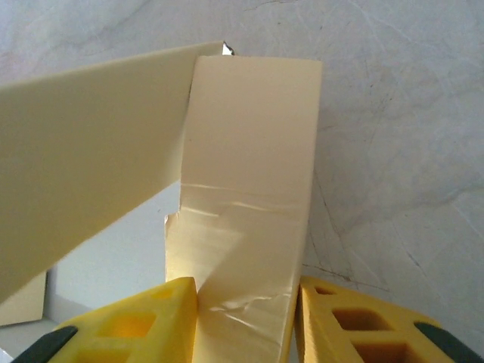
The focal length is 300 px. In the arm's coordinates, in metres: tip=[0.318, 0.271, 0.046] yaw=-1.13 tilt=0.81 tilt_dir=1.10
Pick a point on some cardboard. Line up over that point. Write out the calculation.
Cardboard: at (236, 234)
Where the gripper would land: (243, 294)
Offset right in the picture: about 0.003 m
Offset up in the picture: about 0.018 m
Picture right, in the arm's axes = (cos(yaw), sin(yaw)) = (cos(-1.13), sin(-1.13)) = (0.427, -0.904)
Picture up, in the arm's axes = (-sin(yaw), cos(yaw)) = (0.904, 0.427)
Move = offset right * picture right + offset up * picture up = 0.003 * (0.427, -0.904) + 0.018 * (0.904, 0.427) = (0.018, 0.005) m
Goal = tip + move = (0.318, 0.271) + (0.018, 0.005) = (0.336, 0.276) m
Distance to move = sqrt(0.018^2 + 0.005^2) = 0.019 m
Already lined up (within 0.02 m)? 0.019 < 0.02, so yes
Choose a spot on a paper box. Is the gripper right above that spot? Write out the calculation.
Paper box: at (96, 138)
Where the gripper would land: (243, 294)
Offset right in the picture: about -0.014 m
Offset up in the picture: about 0.042 m
Picture right, in the arm's axes = (cos(yaw), sin(yaw)) = (cos(-1.13), sin(-1.13)) = (0.427, -0.904)
Picture up, in the arm's axes = (-sin(yaw), cos(yaw)) = (0.904, 0.427)
Move = offset right * picture right + offset up * picture up = -0.014 * (0.427, -0.904) + 0.042 * (0.904, 0.427) = (0.032, 0.031) m
Goal = tip + move = (0.318, 0.271) + (0.032, 0.031) = (0.350, 0.302) m
Distance to move = sqrt(0.032^2 + 0.031^2) = 0.045 m
Lined up (within 0.02 m)? 0.045 >= 0.02, so no
